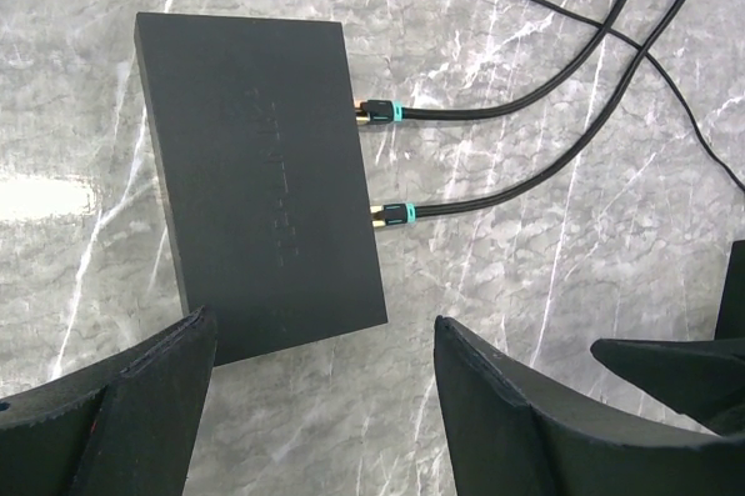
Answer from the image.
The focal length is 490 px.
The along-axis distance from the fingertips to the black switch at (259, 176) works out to ten centimetres.
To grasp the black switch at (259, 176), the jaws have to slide left.
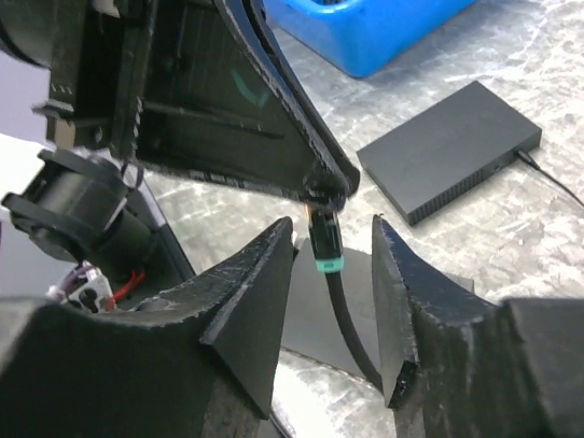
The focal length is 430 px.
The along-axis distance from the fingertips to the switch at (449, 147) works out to twenty-one centimetres.
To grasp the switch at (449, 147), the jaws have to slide right.
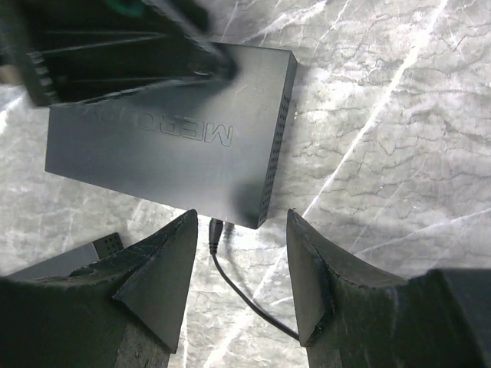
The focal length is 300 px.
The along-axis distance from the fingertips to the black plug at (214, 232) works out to two centimetres.
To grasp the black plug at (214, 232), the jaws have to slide left.
